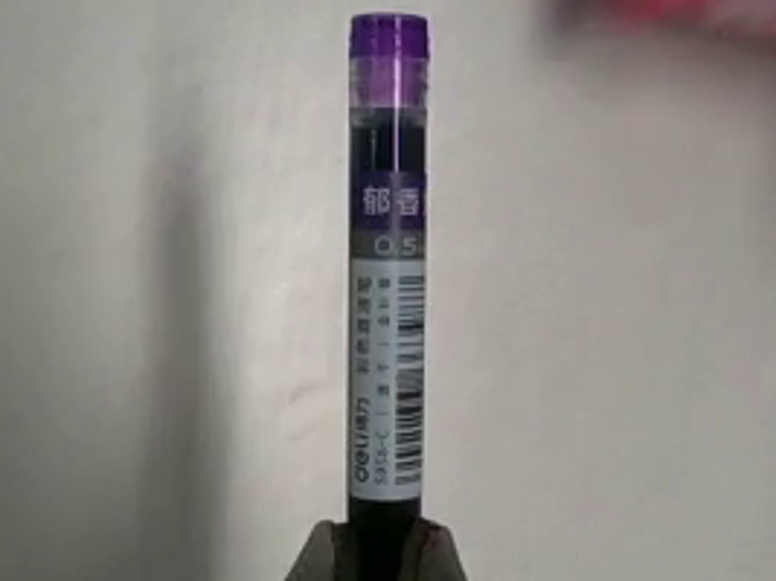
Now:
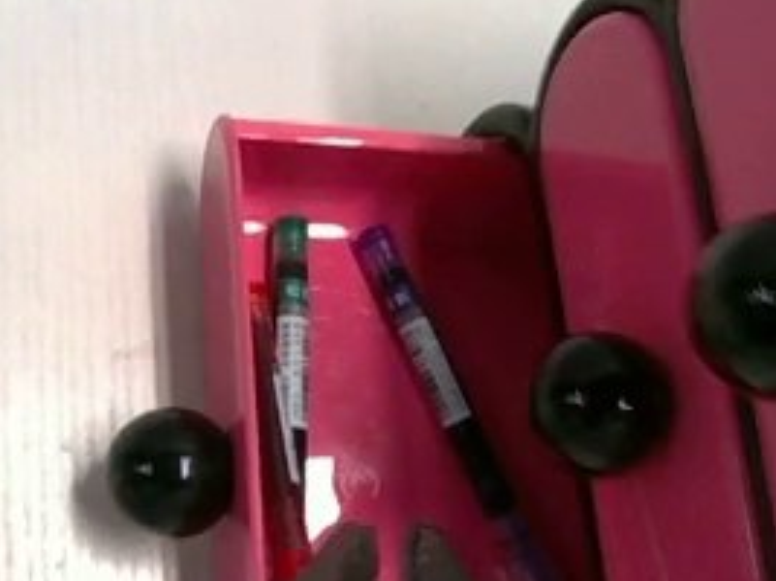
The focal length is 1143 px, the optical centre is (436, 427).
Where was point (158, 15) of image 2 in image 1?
out of view
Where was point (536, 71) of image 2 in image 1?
out of view
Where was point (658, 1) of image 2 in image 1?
out of view
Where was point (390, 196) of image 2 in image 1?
out of view
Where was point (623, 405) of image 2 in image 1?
out of view
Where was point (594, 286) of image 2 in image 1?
out of view
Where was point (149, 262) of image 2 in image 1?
out of view
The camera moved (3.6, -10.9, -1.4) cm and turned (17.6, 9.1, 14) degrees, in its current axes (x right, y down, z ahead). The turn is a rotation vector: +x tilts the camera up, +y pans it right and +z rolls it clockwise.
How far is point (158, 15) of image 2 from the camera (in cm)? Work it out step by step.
In image 1: out of view, so can't triangulate
Depth by eye ~ 32.1 cm
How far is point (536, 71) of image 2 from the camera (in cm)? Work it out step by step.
In image 1: out of view, so can't triangulate
Depth by eye ~ 37.4 cm
